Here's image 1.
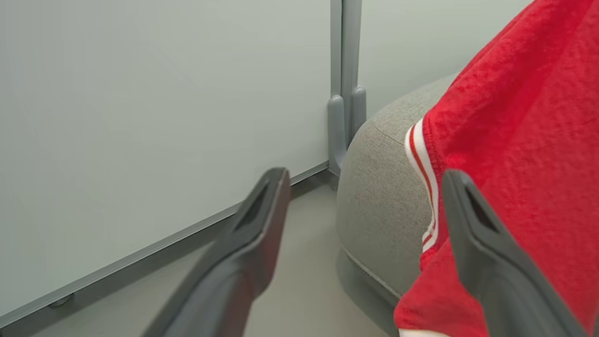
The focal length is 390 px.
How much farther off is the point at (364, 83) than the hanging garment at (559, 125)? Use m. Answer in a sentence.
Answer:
The point at (364, 83) sits deeper in the scene than the hanging garment at (559, 125), by 0.683 meters.
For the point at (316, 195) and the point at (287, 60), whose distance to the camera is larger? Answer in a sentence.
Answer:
Of the point at (316, 195) and the point at (287, 60), the camera is farther from the point at (316, 195).
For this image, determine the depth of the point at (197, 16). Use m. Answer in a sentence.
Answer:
The point at (197, 16) has a depth from the camera of 0.571 meters.
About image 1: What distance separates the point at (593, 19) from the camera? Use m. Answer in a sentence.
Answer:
The point at (593, 19) has a depth from the camera of 0.160 meters.
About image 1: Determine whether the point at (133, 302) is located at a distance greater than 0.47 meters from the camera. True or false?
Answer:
true
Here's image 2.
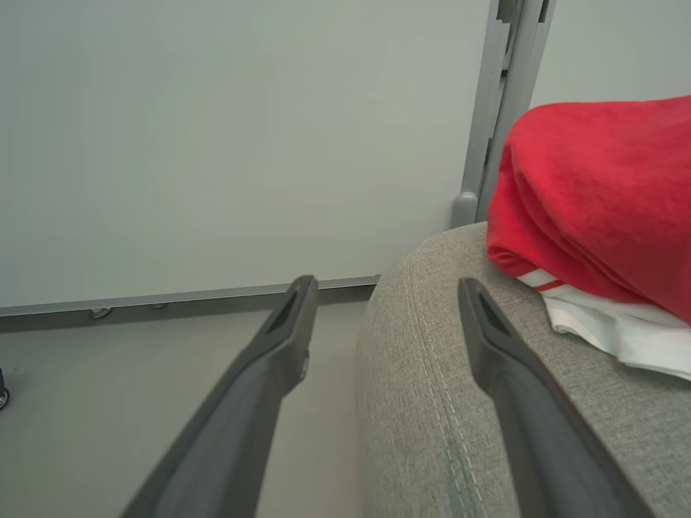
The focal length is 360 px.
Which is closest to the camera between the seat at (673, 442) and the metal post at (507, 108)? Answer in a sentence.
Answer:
Of the two, the seat at (673, 442) and the metal post at (507, 108), the one nearest the camera is the seat.
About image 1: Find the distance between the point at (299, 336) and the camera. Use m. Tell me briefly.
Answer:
The point at (299, 336) sits 0.615 meters from the camera.
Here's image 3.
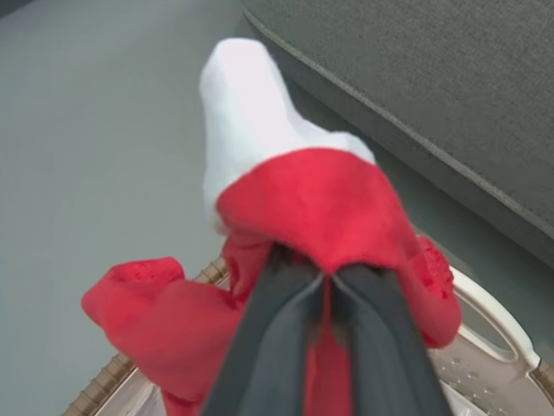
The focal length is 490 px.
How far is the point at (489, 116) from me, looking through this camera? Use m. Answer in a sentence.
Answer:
Relative to the camera, the point at (489, 116) sits at a depth of 0.298 meters.
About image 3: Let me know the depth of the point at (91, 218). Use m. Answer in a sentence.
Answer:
Measured from the camera, the point at (91, 218) is 0.438 meters away.
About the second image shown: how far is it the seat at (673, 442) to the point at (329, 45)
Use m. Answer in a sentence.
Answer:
The seat at (673, 442) and the point at (329, 45) sit about 0.463 meters from each other.
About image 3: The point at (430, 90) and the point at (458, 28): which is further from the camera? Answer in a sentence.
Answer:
Between the point at (430, 90) and the point at (458, 28), the greater distance from the camera belongs to the point at (430, 90).
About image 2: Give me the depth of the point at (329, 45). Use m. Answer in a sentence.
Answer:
The distance between the lens and the point at (329, 45) is 0.417 meters.
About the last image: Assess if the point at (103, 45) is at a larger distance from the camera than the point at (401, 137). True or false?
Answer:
true
